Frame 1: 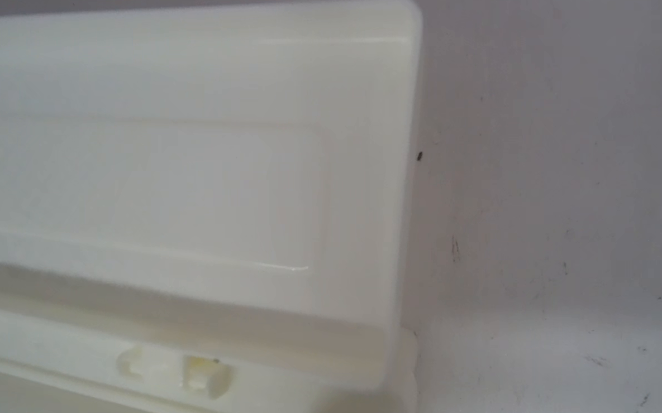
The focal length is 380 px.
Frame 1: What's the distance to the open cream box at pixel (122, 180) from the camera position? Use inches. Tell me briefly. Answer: 4.6 in or so.
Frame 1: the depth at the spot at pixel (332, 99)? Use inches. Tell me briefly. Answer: About 5.0 in.
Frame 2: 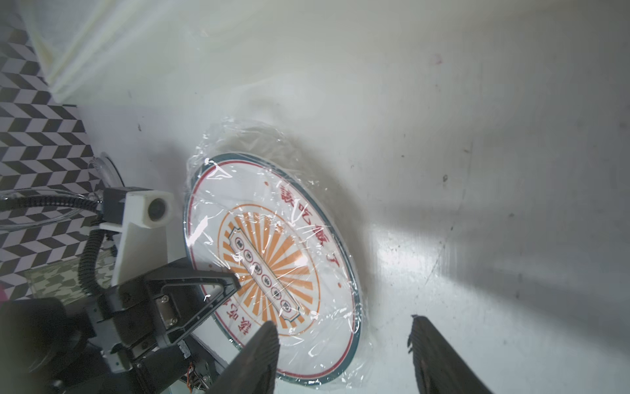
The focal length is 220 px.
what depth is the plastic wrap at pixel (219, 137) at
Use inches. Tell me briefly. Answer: About 7.4 in from the camera.
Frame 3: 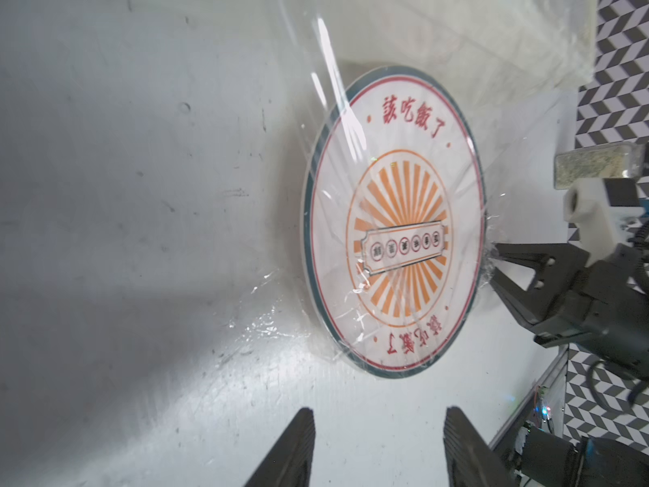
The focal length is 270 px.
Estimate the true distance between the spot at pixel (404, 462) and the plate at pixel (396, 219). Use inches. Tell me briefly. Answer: Roughly 7.2 in in a straight line.
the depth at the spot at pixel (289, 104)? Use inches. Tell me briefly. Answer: It's about 5.5 in away.
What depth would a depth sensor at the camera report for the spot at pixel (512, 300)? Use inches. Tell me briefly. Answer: I'd say 7.9 in.
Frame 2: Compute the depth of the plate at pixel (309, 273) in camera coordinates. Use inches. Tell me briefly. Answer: It's 6.1 in away.
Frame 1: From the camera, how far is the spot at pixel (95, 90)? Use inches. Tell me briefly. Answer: It's roughly 5.0 in from the lens.
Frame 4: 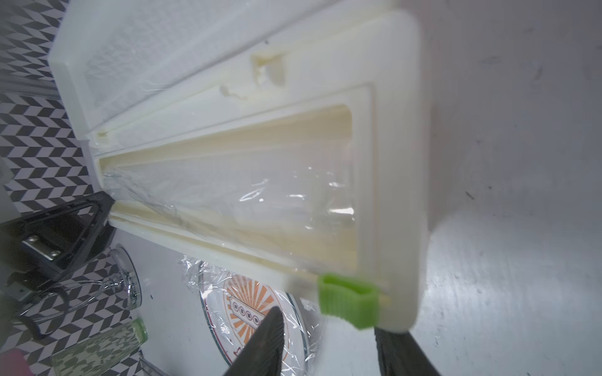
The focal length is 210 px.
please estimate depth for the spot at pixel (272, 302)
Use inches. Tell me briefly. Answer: Around 8.4 in.
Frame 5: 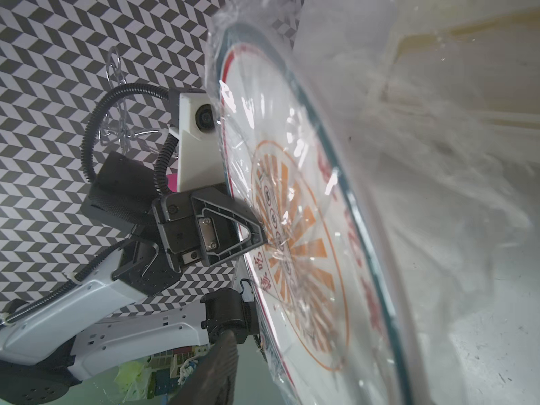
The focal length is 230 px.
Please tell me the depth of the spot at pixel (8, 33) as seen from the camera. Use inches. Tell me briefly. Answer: The camera is 15.9 in from the spot at pixel (8, 33).
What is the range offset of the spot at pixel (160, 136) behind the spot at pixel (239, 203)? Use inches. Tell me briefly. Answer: Approximately 14.9 in.
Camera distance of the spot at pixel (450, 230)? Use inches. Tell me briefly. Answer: Around 8.2 in.
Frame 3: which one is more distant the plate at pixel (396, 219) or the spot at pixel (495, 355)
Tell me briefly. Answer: The spot at pixel (495, 355) lies farther out.
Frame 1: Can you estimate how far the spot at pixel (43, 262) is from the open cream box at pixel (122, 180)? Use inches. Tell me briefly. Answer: They're about 1.6 in apart.
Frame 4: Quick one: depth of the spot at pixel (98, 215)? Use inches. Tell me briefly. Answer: About 8.2 in from the camera.
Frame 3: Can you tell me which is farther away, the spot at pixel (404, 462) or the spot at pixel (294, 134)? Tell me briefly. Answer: That's the spot at pixel (404, 462).
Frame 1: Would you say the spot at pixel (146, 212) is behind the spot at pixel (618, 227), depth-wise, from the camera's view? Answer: No.
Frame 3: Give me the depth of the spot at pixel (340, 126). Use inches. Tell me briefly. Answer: About 5.9 in.
